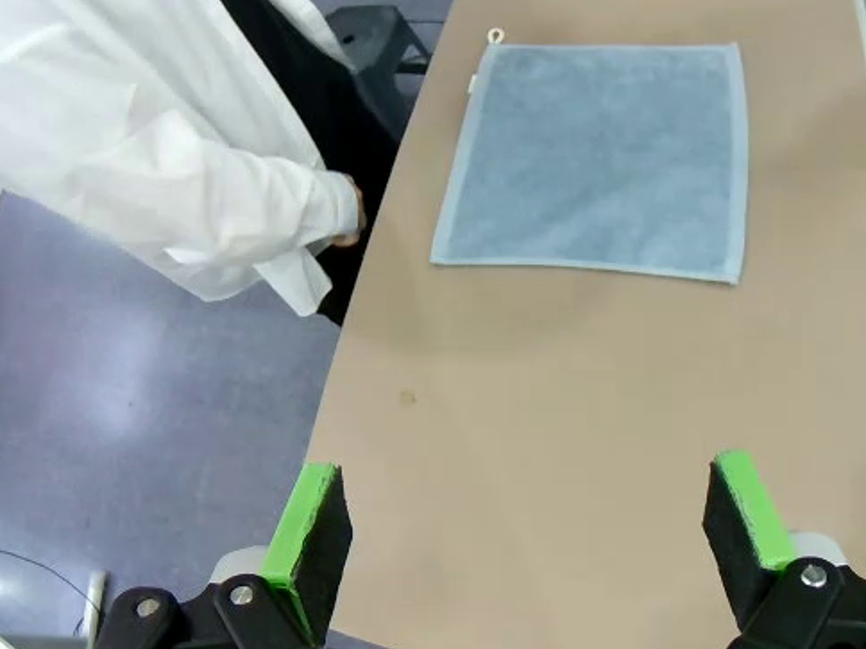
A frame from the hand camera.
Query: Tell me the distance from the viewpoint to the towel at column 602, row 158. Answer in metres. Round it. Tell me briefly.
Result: The camera is separated from the towel at column 602, row 158 by 0.75 m.
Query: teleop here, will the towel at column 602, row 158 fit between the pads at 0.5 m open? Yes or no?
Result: yes
